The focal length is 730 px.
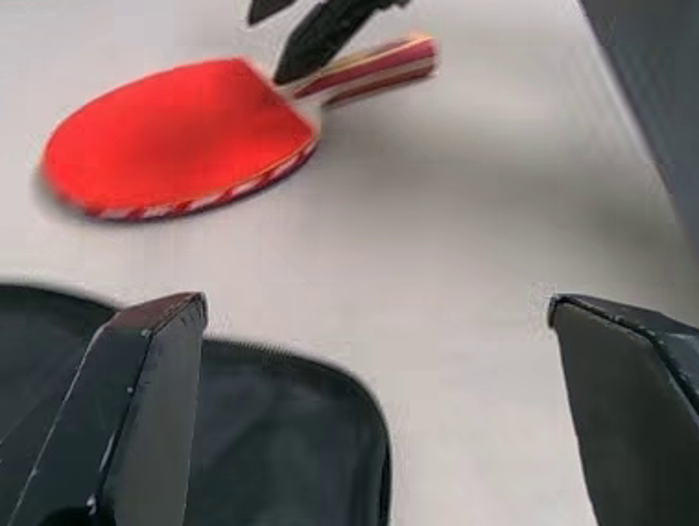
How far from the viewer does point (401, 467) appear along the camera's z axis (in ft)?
0.847

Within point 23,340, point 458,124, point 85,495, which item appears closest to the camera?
point 85,495

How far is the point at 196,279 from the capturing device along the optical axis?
34.4 centimetres

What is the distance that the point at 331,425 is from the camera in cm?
26.8

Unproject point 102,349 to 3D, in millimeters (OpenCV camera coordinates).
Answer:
(-25, 9, 74)

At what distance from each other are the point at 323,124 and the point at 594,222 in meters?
0.169

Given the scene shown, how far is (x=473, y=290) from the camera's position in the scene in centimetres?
32.3

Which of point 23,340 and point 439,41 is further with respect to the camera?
point 439,41

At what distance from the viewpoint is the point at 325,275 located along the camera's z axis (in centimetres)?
33.7

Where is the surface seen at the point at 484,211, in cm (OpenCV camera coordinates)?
(6.6, -2.6, 36.4)

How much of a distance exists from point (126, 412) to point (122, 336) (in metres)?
0.012

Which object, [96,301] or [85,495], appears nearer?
[85,495]

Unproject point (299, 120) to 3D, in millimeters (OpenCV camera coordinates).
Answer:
(-30, -85, 433)

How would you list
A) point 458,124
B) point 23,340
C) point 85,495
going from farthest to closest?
1. point 458,124
2. point 23,340
3. point 85,495

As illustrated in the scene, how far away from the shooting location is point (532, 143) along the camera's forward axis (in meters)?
0.404

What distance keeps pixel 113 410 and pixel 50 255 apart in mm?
327

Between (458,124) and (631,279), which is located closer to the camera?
(631,279)

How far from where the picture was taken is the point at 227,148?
1.376ft

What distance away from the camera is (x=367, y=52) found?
1.518 ft

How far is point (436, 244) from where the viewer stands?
0.348 meters

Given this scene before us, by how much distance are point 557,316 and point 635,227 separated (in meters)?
0.264

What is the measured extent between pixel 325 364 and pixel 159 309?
0.202 metres

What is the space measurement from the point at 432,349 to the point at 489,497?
69 millimetres
